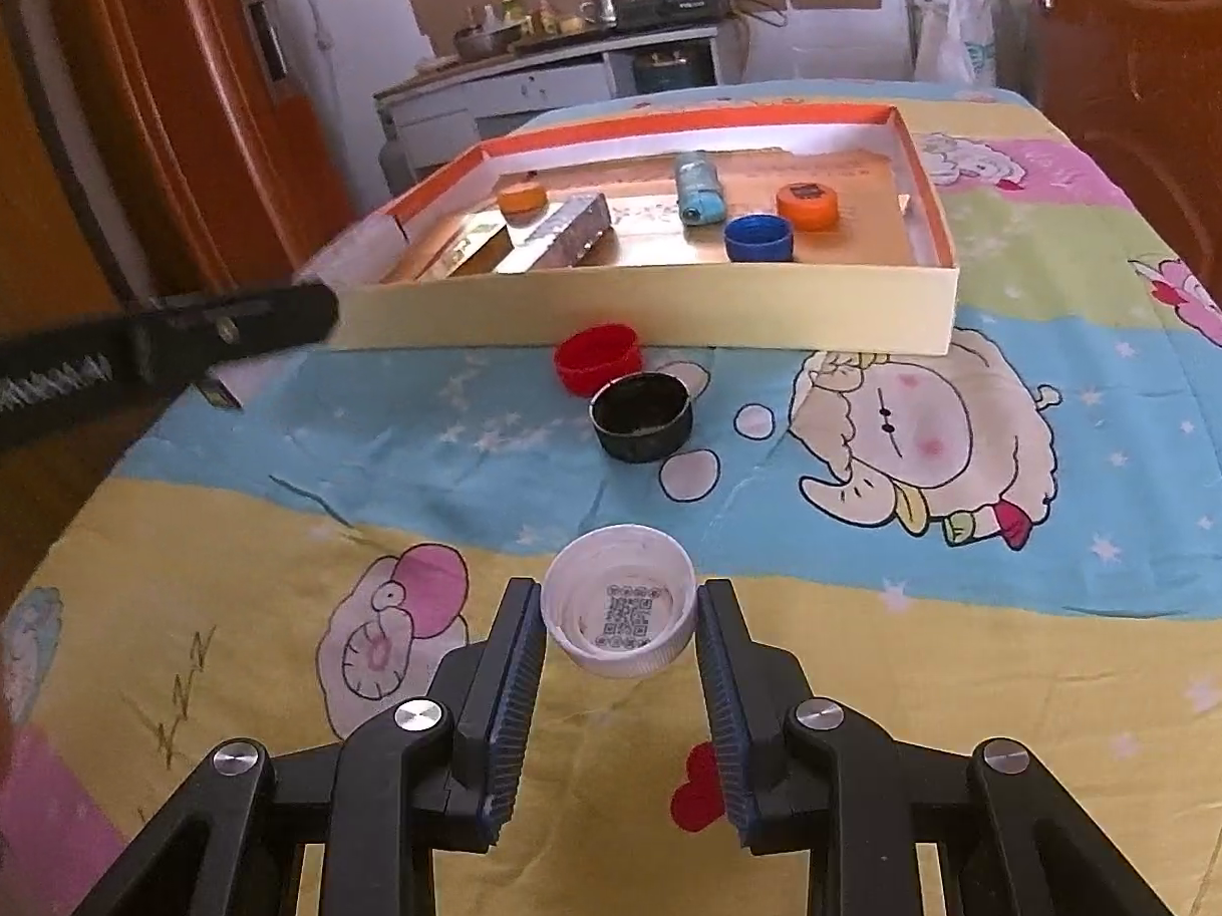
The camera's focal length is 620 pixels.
**Question:** Someone ordered these by distance from the lens, farthest first: the black cap seen at (642, 414), then the white bottle cap seen at (619, 615). Is that correct or wrong?
**Answer:** correct

**Question:** To keep a napkin apart from the quilted cartoon cloth seen at (1089, 603), which side of the photo, right or left, should it be placed on?
**Answer:** left

